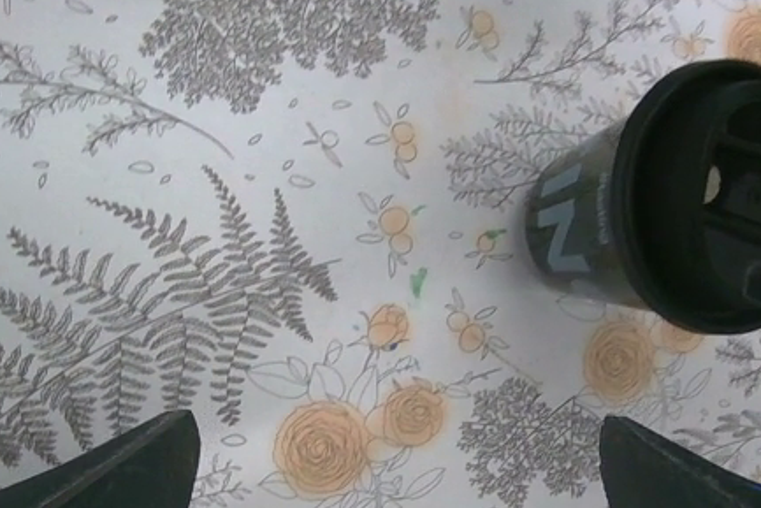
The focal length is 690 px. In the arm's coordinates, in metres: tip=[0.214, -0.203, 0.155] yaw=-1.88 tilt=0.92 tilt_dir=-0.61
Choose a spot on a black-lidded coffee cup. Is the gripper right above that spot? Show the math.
Black-lidded coffee cup: pixel (719, 176)
Spot straight below the gripper: (278, 388)
Error right in the picture ≈ 0.118 m
Error up in the picture ≈ 0.071 m
Picture right, in the arm's axes = (cos(yaw), sin(yaw)) = (cos(-1.88), sin(-1.88)) = (-0.304, -0.953)
Picture up, in the arm's axes = (-sin(yaw), cos(yaw)) = (0.953, -0.304)
Move = error right × picture right + error up × picture up = 0.118 × (-0.304, -0.953) + 0.071 × (0.953, -0.304) = (0.032, -0.134) m
Goal = tip + move = (0.214, -0.203) + (0.032, -0.134) = (0.246, -0.337) m
Distance to move = √(0.032² + (-0.134)²) = 0.138 m
Lined up (within 0.02 m)? 0.138 ≥ 0.02, so no
